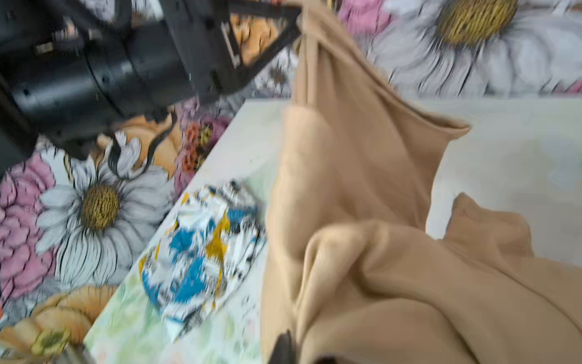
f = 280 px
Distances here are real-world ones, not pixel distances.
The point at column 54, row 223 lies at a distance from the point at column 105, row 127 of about 55.3 cm.
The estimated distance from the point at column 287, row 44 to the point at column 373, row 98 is 8.3 cm.
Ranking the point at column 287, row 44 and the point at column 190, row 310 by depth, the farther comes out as the point at column 190, row 310.
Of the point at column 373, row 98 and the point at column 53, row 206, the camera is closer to the point at column 373, row 98.
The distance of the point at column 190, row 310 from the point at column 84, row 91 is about 37.7 cm.
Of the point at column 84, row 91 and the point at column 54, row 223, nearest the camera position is the point at column 84, row 91.
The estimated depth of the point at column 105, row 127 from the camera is 20.4 cm.
